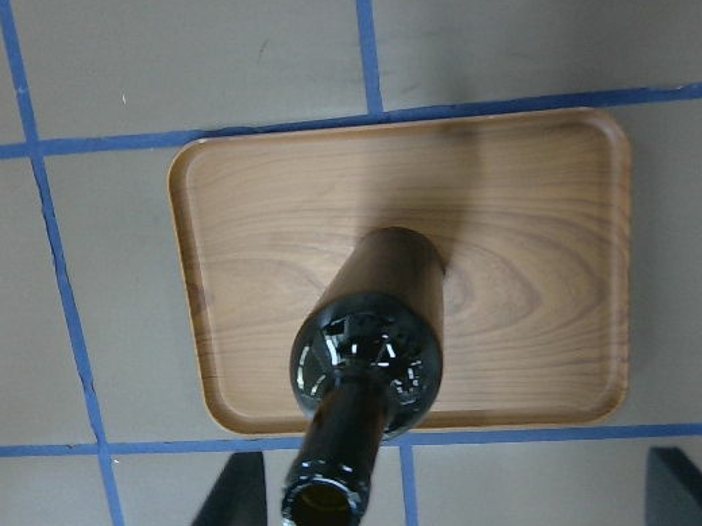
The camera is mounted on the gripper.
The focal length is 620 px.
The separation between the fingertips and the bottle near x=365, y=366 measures 10.6 cm.
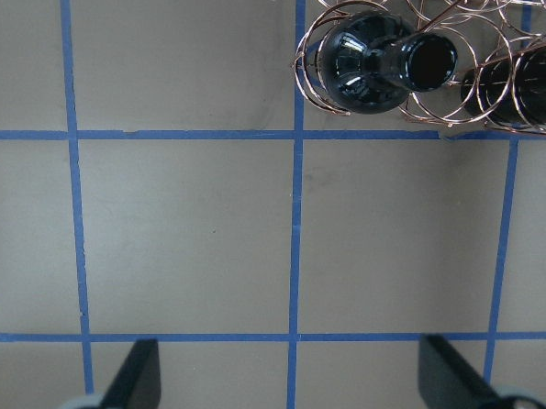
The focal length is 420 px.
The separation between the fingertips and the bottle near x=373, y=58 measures 17.8 cm.
